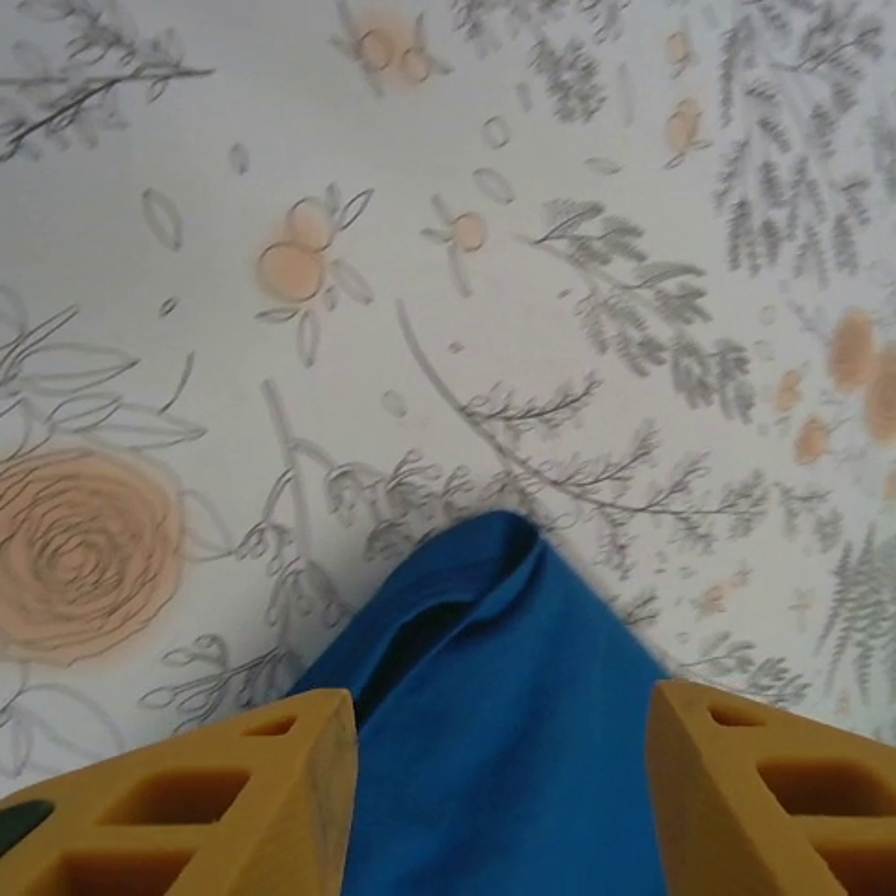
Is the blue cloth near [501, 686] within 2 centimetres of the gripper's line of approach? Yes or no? no
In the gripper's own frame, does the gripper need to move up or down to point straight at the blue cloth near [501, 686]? down
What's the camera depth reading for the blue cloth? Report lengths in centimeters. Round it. 18
